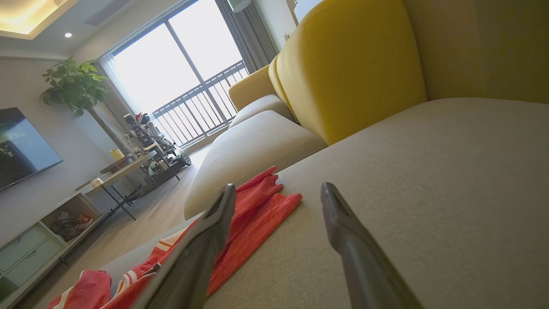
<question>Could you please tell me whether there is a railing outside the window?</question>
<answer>Yes, there is.</answer>
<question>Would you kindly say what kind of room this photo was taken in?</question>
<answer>It appears to be a bright living room with a wooden floor.</answer>
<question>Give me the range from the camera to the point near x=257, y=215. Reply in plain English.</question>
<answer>Maybe 13.4 inches.</answer>
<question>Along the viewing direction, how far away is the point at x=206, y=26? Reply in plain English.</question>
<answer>About 132.9 inches from the camera.</answer>
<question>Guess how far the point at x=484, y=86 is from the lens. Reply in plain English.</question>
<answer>17.5 inches, roughly.</answer>
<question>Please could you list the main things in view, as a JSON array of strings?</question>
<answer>["sofa", "red cloth", "gripper fingers", "potted plant", "television", "window", "curtain", "balcony railing", "table", "cabinet", "ceiling light"]</answer>
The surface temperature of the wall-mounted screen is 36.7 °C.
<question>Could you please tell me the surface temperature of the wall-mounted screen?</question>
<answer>36.7 °C</answer>
